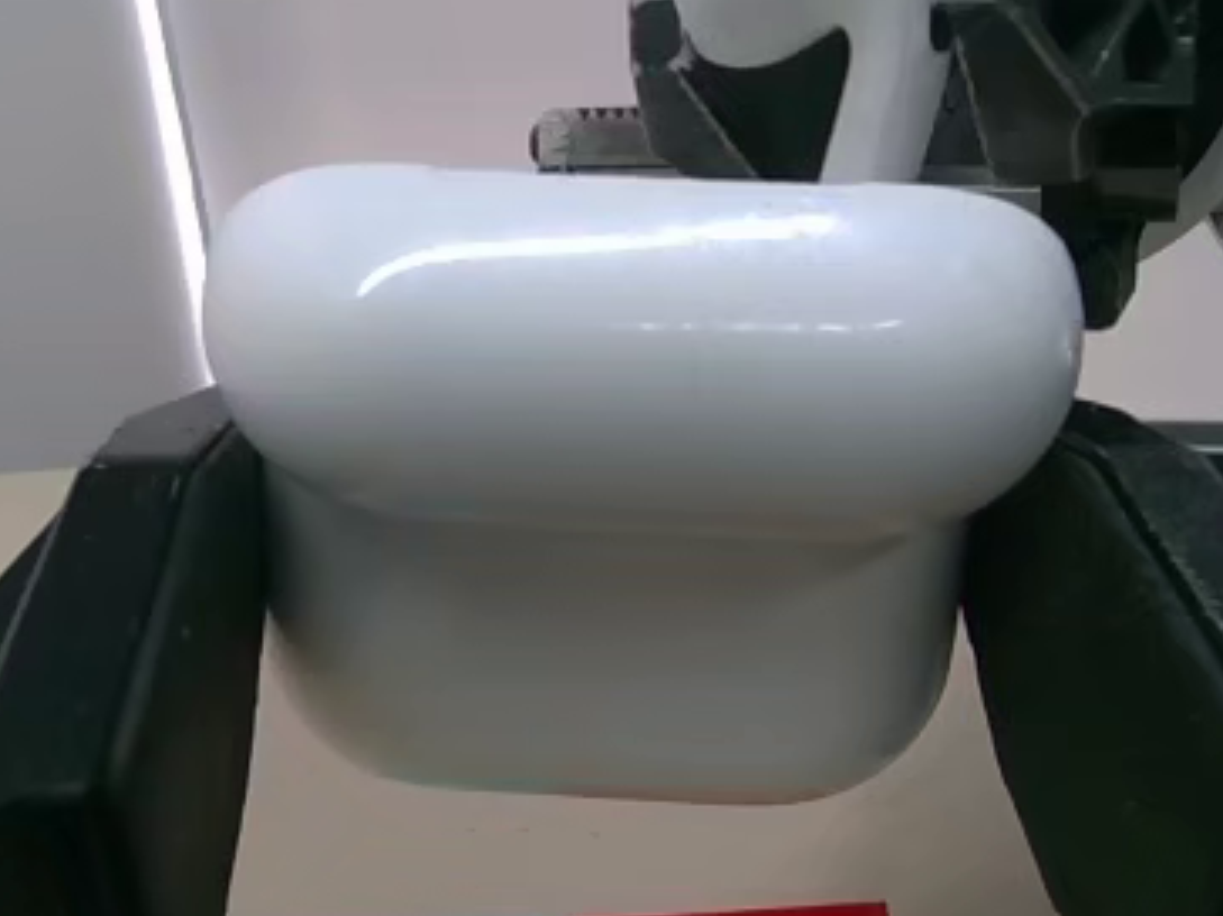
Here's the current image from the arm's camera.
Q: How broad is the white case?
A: 1.7 inches
